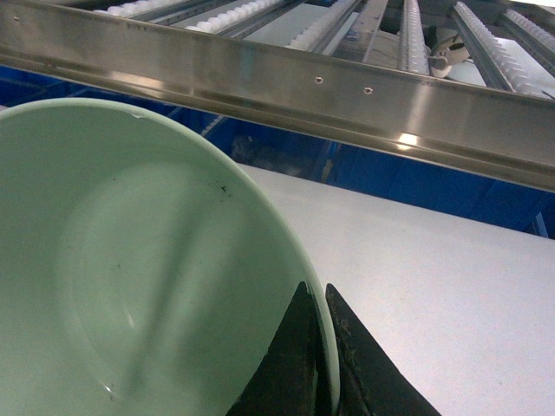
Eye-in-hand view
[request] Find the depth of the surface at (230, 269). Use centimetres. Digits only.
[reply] 11.5
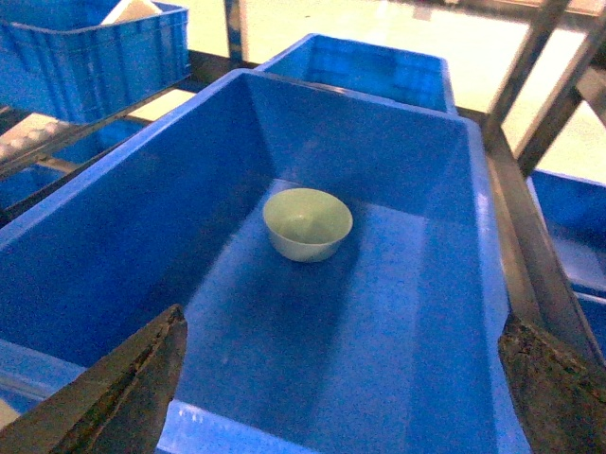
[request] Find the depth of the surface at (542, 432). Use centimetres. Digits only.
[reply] 8.5
